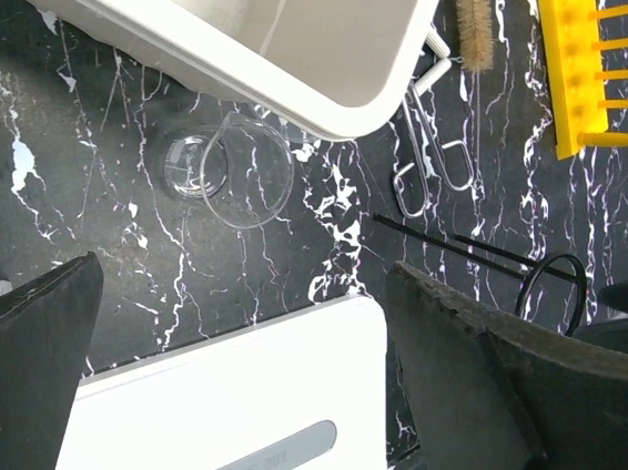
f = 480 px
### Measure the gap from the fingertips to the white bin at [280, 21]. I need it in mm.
About 186 millimetres

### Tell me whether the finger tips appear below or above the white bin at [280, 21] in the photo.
Below

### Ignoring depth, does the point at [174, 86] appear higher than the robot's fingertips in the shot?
Yes

